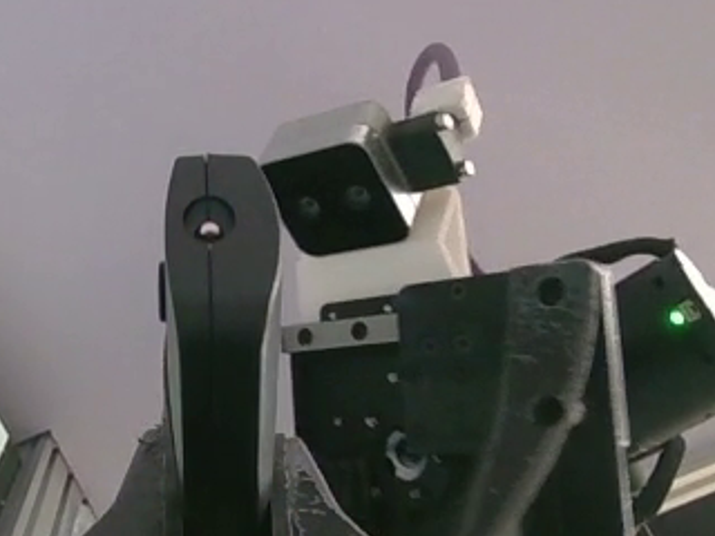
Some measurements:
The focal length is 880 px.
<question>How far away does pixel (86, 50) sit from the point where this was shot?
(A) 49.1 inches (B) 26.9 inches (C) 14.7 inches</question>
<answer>B</answer>
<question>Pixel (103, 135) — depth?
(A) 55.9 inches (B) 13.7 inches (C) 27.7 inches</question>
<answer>C</answer>
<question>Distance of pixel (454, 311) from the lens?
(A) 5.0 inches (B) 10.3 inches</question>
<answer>B</answer>
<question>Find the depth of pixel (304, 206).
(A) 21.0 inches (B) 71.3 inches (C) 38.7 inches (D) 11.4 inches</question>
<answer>D</answer>
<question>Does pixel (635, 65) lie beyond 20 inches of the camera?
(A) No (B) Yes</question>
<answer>B</answer>
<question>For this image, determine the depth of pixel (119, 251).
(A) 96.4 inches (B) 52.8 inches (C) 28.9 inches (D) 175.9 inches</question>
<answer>C</answer>
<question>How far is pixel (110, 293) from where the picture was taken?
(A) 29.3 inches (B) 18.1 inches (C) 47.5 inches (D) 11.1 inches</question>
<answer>A</answer>
